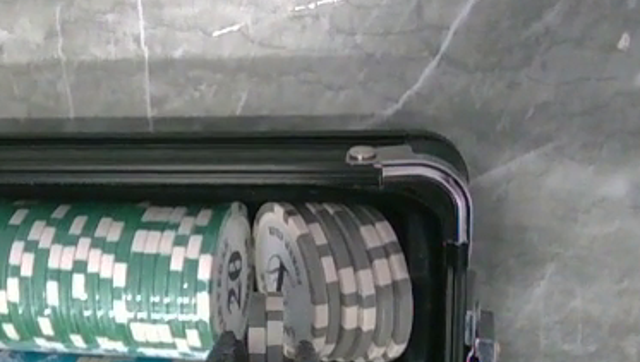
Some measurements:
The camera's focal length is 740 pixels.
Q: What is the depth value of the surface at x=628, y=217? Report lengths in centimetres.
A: 19.1
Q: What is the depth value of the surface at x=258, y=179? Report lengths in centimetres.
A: 16.4
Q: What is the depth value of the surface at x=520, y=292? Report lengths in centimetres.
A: 20.4
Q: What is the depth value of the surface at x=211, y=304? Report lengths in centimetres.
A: 16.5
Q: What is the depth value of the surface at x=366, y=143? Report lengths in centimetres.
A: 17.2
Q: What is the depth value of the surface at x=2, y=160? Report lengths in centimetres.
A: 17.8
